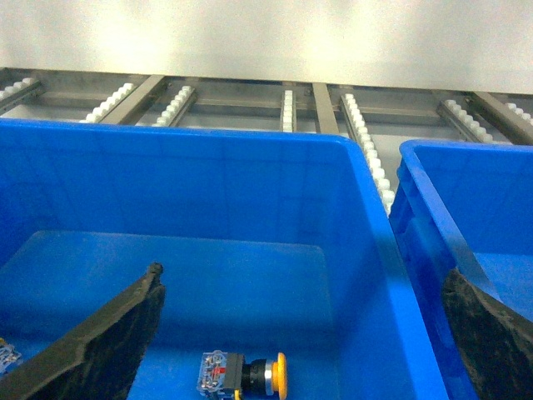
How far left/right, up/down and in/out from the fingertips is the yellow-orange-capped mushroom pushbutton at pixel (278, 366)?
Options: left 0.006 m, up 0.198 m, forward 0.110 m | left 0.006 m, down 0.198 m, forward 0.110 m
left 0.006 m, down 0.198 m, forward 0.110 m

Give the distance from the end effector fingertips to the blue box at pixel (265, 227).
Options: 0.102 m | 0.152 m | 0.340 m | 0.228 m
0.340 m

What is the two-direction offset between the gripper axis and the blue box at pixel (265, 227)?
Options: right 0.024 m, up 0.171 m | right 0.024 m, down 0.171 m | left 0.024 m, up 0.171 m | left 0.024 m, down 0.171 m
left 0.024 m, down 0.171 m

